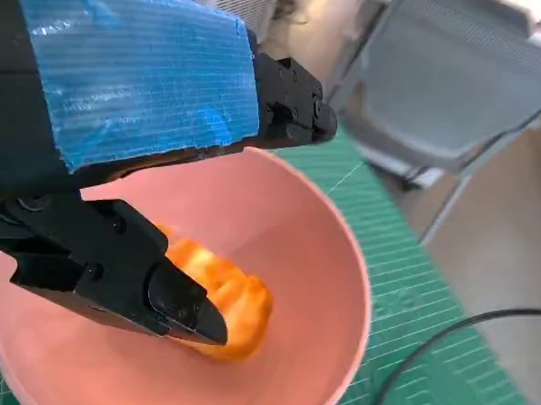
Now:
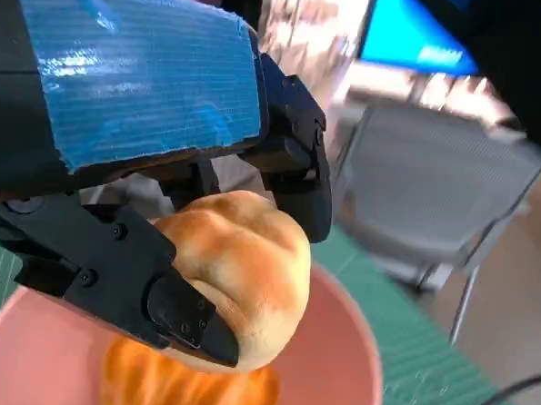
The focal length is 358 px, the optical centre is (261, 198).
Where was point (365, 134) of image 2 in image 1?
[393, 19]
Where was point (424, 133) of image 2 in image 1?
[459, 26]
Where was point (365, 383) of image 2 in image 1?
[355, 320]
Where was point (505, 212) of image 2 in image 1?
[517, 127]
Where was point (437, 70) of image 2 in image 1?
out of view
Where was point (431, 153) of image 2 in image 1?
[459, 52]
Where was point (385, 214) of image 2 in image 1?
[393, 112]
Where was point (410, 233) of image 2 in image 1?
[413, 135]
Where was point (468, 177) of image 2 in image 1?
[491, 84]
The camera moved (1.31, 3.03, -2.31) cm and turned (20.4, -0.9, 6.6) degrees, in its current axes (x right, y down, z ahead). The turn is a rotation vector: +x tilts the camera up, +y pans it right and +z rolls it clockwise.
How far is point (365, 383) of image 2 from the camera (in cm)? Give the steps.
In image 1: (355, 320)
Lens distortion: small
With the camera's turn undone = (355, 320) rotated by (-20.4, 0.9, -6.6) degrees = (407, 475)
Disparity in y = 475 - 383 = 92 px
Pixels from centre = 475 - 198 = 277 px
Depth = (focal length × move down - pixels from centre × move ahead) / disparity = (358 × 3.03 - 277 × (-2.31)) / 92 = (1084.74 - (-639.87)) / 92 = 1724.61 / 92 = 18.7 cm
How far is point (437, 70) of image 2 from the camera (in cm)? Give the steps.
In image 1: out of view, so can't triangulate
Estimated depth ≈ 111.6 cm
